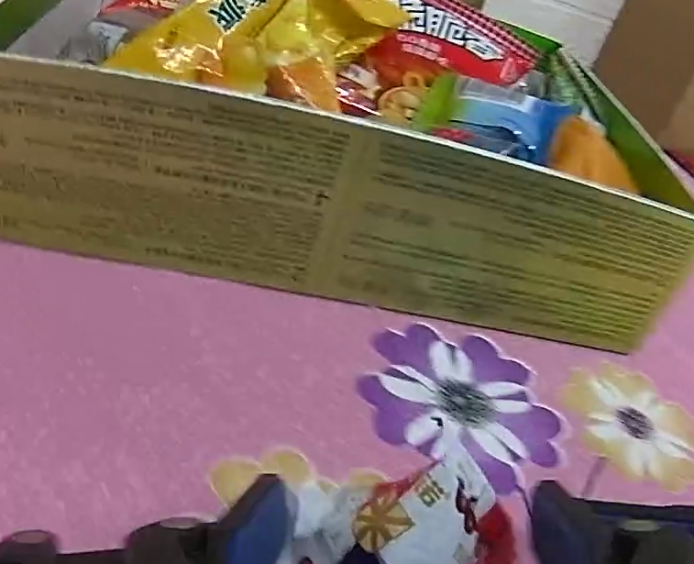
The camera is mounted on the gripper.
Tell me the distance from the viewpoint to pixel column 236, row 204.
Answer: About 0.218 metres from the camera.
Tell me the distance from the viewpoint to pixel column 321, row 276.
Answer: About 0.239 metres from the camera.
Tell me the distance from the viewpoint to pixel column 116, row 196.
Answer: About 0.213 metres from the camera.
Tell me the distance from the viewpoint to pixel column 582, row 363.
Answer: About 0.260 metres from the camera.
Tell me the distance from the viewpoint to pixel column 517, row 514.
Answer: About 0.192 metres from the camera.
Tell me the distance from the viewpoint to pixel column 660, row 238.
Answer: About 0.232 metres from the camera.
